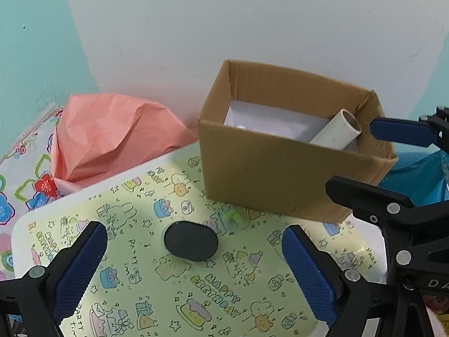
**From the camera's point of view, which is nearer: the black oval lid at (191, 240) or the brown cardboard box at (269, 171)? Reply in plain English.**
That would be the brown cardboard box.

**Please give distance of the white cardboard tube at (338, 131) from the flowered cloth at (13, 193). Reply in plain English.**
Best guess: 60.5 centimetres.

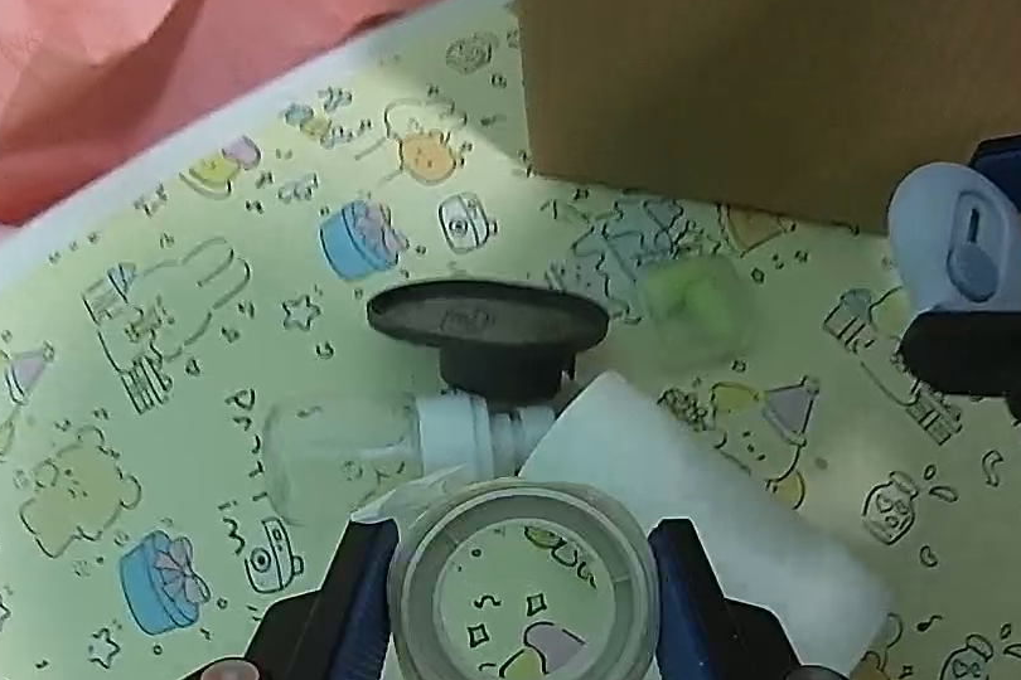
**From the camera's point of view, which is nearer: the cardboard box at (823, 9) or the yellow patterned table at (29, 462)? Reply in plain English.**
That would be the cardboard box.

**Please give distance of the yellow patterned table at (29, 462) from the small green case at (691, 305). Reply in plain English.**
Best guess: 23.0 centimetres.

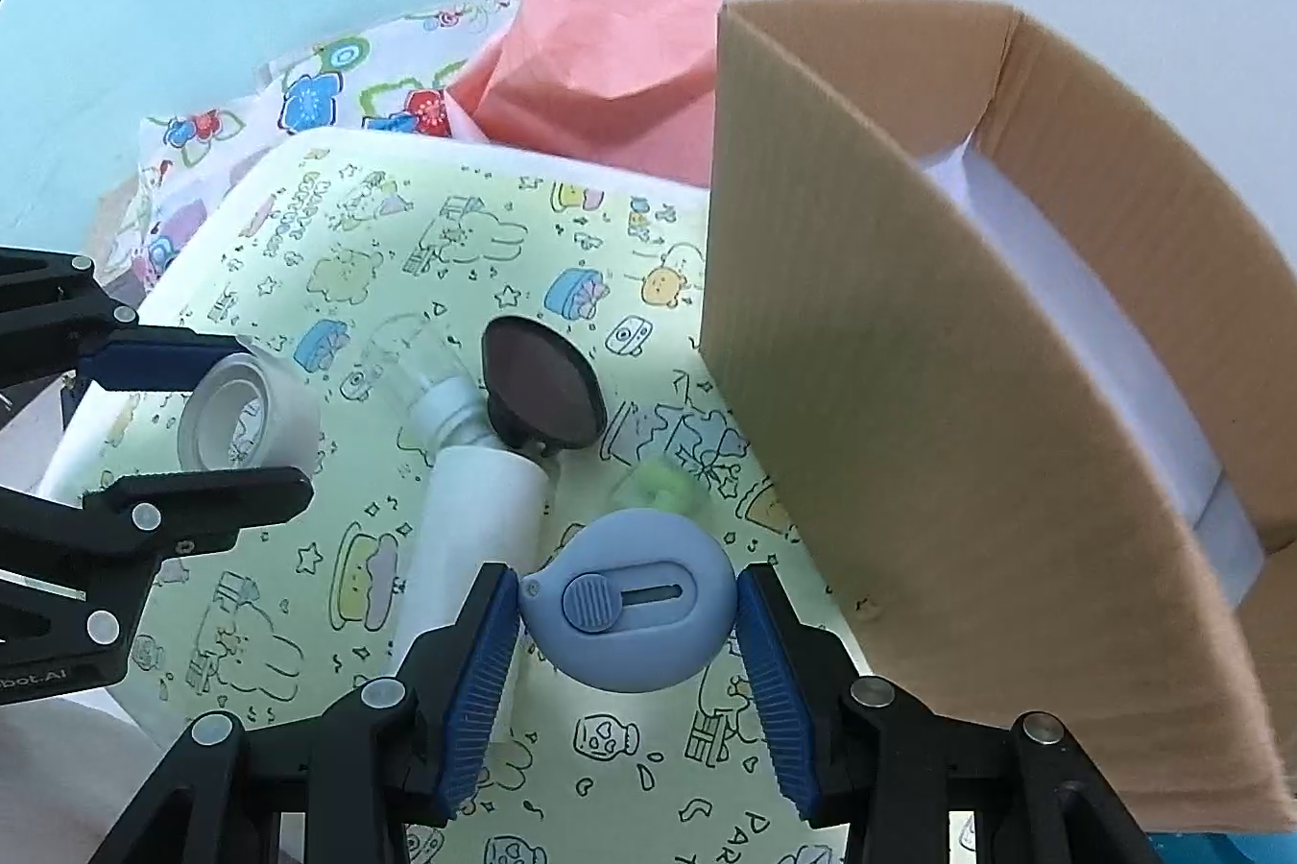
**From the camera's point of view, which is nearer: the round blue box cutter at (627, 619) or the white bottle at (476, 533)? Reply in plain English.**
That would be the round blue box cutter.

**Please give distance of the white bottle at (476, 533) from the round blue box cutter at (627, 619). Reply in plain English.**
Best guess: 10.9 centimetres.

